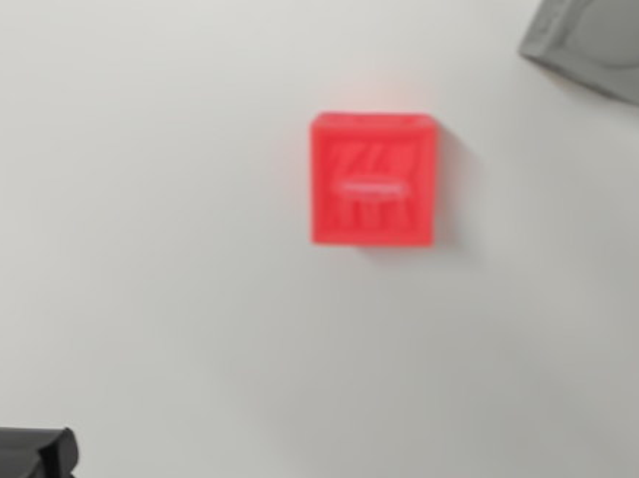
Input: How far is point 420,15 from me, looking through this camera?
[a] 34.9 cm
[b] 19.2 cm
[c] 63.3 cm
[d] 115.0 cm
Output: a
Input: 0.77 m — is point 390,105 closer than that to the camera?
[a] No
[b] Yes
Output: b
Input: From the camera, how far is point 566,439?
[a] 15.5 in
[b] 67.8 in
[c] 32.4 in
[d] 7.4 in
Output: a
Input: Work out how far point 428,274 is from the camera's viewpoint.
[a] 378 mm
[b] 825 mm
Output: a
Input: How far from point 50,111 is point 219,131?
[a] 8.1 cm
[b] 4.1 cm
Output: a
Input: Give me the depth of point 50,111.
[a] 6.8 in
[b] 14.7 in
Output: b
